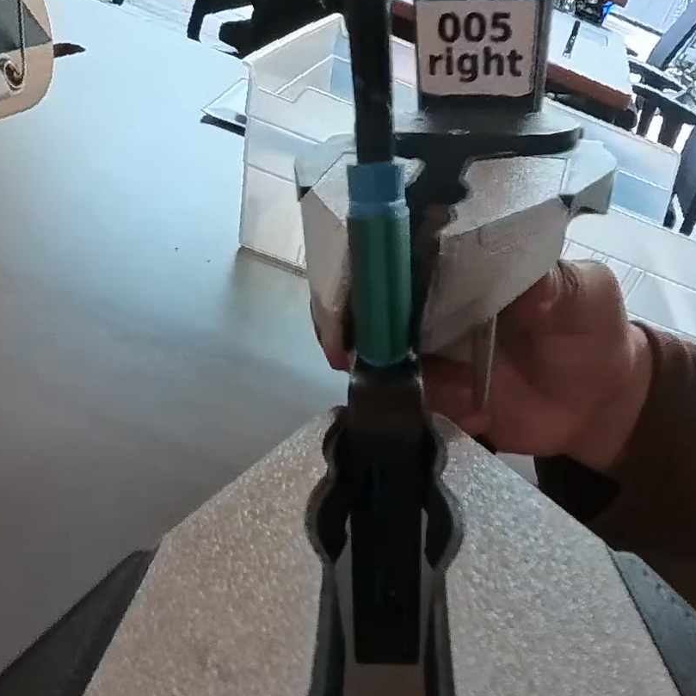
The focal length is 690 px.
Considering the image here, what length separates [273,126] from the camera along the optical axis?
0.405m

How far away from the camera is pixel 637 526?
319mm

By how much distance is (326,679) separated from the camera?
0.072 m

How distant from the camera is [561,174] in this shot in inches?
7.46

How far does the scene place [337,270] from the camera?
14.6cm

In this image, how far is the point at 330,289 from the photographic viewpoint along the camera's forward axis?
0.143 meters

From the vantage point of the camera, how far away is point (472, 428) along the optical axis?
249 mm

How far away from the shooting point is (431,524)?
4.21 inches
